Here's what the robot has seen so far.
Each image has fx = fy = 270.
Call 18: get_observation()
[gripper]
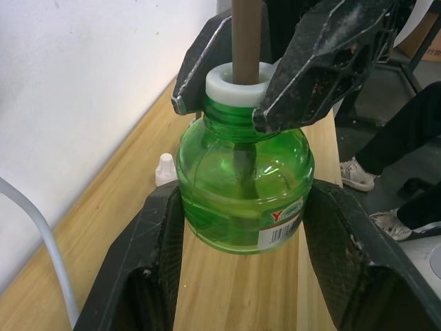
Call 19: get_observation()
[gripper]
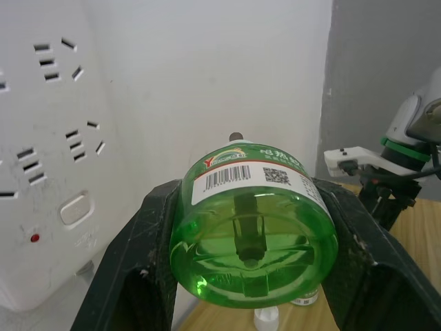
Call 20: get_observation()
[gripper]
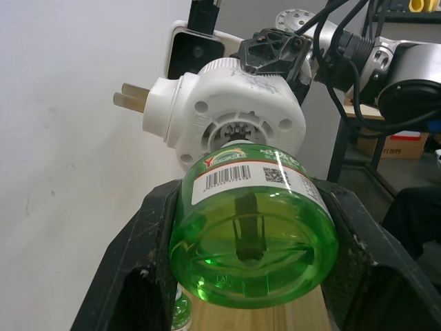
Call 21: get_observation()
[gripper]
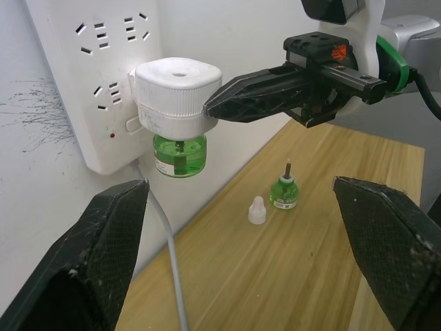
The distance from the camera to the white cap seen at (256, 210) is 0.38 m.
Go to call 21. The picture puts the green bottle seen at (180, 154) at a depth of 0.19 m.
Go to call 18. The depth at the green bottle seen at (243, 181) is 0.07 m.
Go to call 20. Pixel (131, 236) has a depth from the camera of 0.06 m.
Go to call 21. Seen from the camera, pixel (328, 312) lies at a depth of 0.29 m.
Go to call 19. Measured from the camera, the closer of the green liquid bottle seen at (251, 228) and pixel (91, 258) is the green liquid bottle seen at (251, 228).
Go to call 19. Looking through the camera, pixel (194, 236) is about 0.07 m away.
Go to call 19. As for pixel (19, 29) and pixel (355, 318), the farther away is pixel (19, 29).
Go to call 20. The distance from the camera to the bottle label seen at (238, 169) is 0.07 m.
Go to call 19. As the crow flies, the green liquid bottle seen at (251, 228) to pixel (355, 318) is 0.03 m.
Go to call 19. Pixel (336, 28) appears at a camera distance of 0.54 m.
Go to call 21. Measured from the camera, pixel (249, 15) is 0.37 m away.
